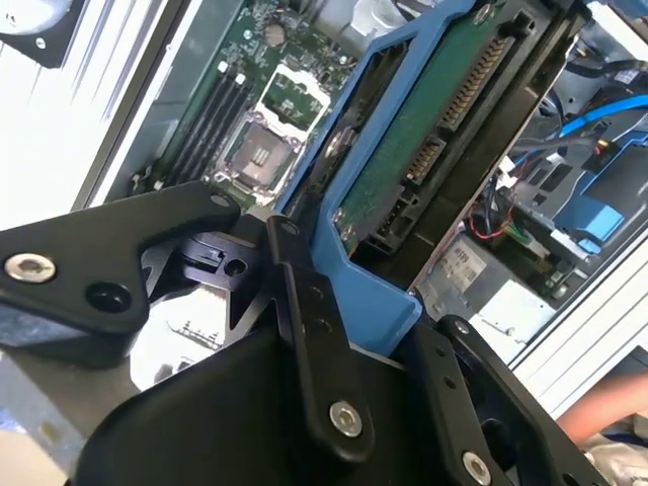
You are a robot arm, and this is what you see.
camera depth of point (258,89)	44 centimeters.
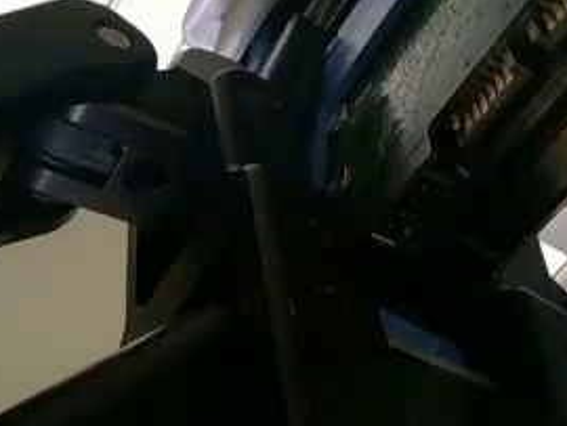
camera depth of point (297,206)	10 centimeters.
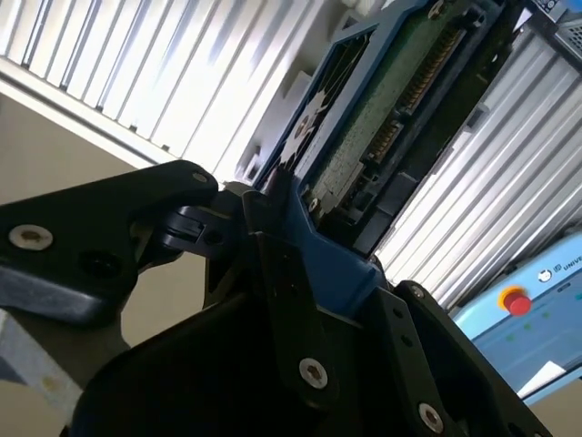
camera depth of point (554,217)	45 centimeters.
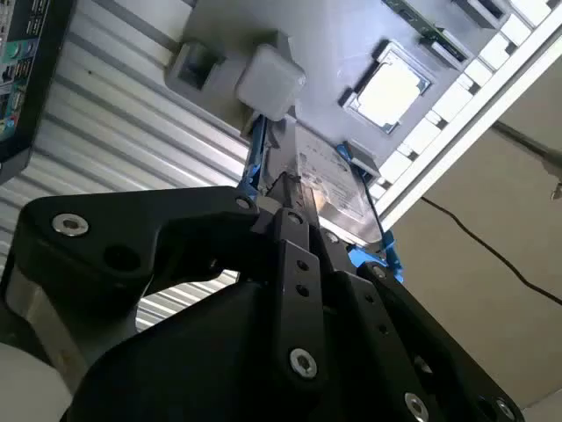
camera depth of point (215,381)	6 centimeters.
